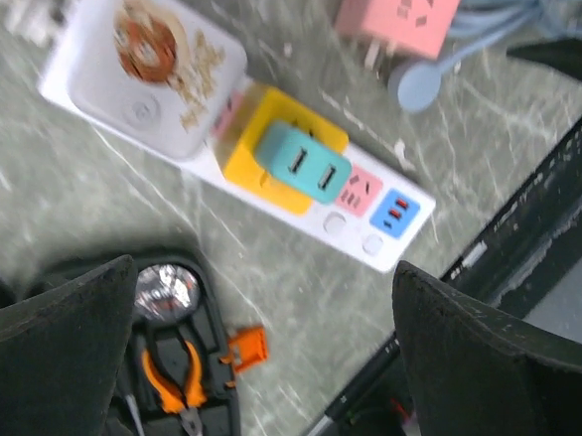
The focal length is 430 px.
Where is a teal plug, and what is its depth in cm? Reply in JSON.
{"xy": [299, 161], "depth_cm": 21.0}
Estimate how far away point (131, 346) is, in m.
0.36
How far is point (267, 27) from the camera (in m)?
0.31
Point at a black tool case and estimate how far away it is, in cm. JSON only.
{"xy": [170, 432], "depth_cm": 40.1}
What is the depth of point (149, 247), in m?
0.35
